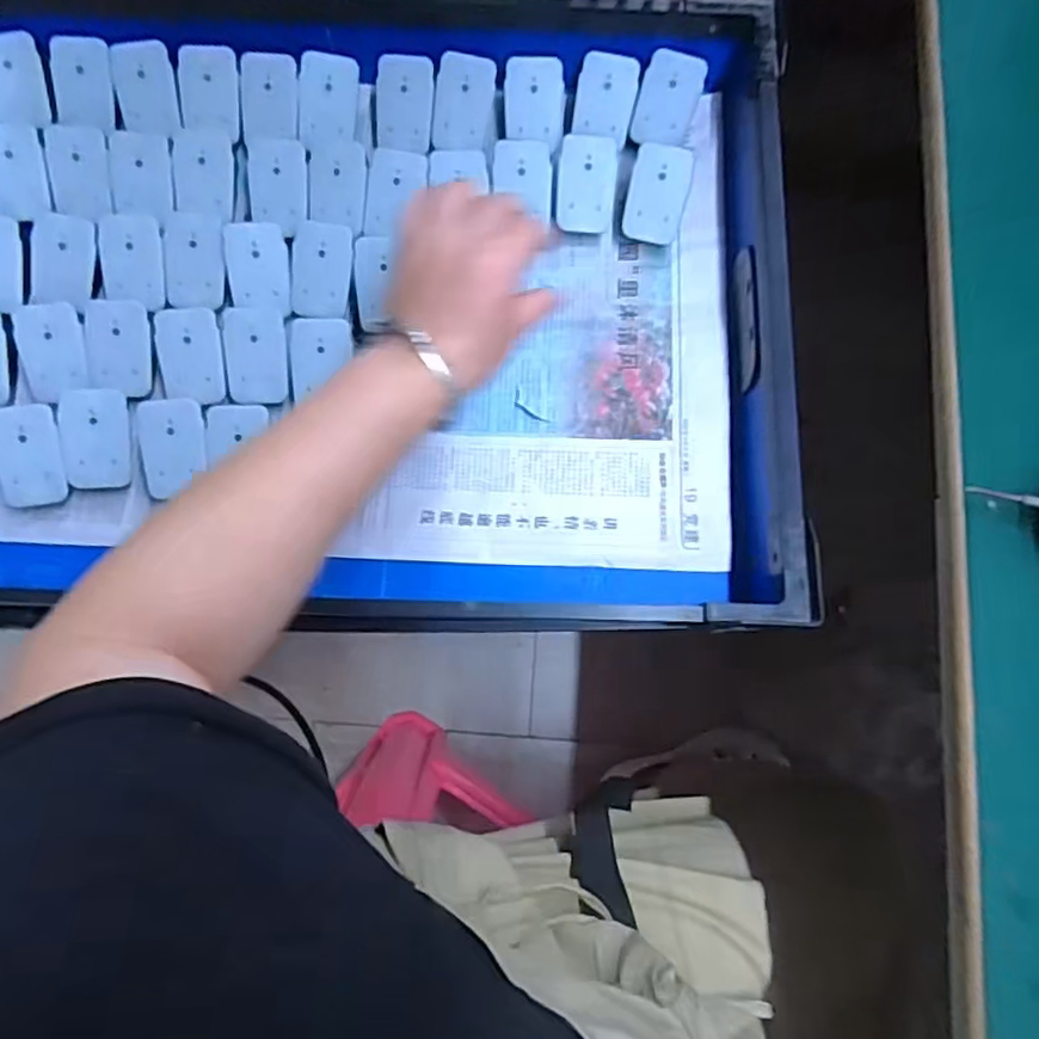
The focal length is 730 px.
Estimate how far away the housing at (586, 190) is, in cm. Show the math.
Edge pixels: (592, 135), (583, 234)
Real span ≈ 7.7 cm
Span in pixels = √((592 − 583)² + (234 − 135)²) = 99 px
Depth = focal length × real span / span in pixels = 730 × 7.7 / 99 = 56.8 cm
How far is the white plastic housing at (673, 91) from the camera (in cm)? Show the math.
Edge pixels: (681, 52), (657, 143)
Real span ≈ 7.4 cm
Span in pixels = √((681 − 657)² + (143 − 52)²) = 94 px
Depth = focal length × real span / span in pixels = 730 × 7.4 / 94 = 57.5 cm
